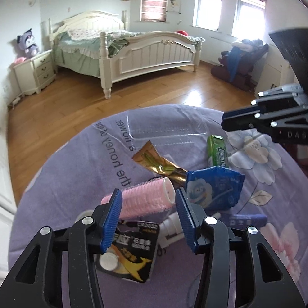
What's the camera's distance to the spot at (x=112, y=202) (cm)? 9.4 cm
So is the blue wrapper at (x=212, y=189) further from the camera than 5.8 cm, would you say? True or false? true
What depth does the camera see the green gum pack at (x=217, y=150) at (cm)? 19.3 cm
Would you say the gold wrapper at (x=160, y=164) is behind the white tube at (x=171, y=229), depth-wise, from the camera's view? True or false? true
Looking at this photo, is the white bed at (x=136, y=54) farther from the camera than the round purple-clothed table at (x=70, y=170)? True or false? true
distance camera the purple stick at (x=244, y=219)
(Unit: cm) 13.8 cm
